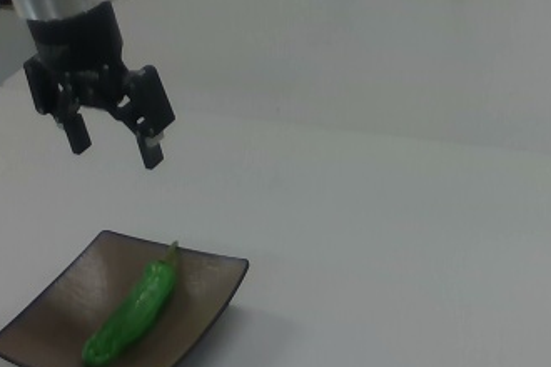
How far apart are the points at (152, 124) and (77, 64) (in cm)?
8.5
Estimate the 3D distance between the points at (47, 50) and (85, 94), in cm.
6.5
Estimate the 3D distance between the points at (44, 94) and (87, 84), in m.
0.068
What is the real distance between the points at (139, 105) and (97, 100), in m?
0.045
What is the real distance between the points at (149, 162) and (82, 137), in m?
0.094
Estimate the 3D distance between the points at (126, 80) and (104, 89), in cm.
2.5
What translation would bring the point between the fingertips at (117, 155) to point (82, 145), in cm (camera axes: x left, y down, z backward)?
3.9, -1.0, -1.8
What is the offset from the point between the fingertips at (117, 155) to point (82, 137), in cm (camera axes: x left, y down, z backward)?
3.8, -1.9, -1.6
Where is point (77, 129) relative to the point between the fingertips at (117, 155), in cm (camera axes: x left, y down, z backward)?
4.1, -2.7, -0.8
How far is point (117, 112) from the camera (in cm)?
92.5
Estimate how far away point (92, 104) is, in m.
0.946
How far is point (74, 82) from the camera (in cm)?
93.6
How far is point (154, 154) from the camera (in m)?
0.951
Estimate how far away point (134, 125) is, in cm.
93.2
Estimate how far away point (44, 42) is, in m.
0.887
